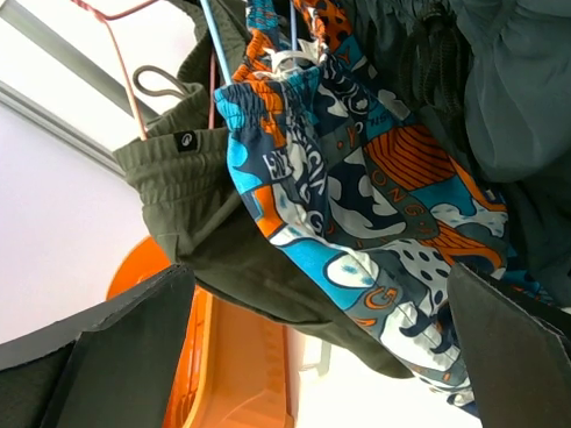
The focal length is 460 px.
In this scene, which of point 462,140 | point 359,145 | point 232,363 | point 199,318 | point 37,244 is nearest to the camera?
point 462,140

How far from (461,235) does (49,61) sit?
0.788m

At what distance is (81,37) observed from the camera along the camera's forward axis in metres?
0.781

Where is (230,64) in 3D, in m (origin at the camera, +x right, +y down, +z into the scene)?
(-0.052, -0.145, 0.447)

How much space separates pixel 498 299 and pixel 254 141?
0.176 m

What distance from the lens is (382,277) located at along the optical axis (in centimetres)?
25.6

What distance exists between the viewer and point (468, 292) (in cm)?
12.7

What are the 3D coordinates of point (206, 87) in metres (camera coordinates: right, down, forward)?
(-0.079, -0.128, 0.469)

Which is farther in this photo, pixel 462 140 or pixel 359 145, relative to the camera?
pixel 359 145

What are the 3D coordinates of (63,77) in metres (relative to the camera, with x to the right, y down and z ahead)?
(-0.409, -0.253, 0.873)

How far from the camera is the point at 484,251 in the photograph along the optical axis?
37.9 centimetres

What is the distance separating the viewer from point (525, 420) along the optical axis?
0.090m

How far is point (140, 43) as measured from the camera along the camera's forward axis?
2.521ft

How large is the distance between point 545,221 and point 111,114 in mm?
818

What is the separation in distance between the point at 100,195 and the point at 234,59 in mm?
694

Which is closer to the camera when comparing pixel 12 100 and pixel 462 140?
pixel 462 140

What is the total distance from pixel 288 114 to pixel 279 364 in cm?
41.6

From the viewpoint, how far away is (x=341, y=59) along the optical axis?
390mm

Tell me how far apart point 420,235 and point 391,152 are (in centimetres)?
11.0

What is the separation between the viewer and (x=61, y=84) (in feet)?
2.918

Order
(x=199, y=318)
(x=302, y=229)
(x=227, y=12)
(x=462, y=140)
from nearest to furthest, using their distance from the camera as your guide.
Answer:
(x=302, y=229) < (x=462, y=140) < (x=227, y=12) < (x=199, y=318)

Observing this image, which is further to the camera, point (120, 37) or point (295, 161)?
point (120, 37)

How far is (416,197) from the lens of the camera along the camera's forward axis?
0.448m
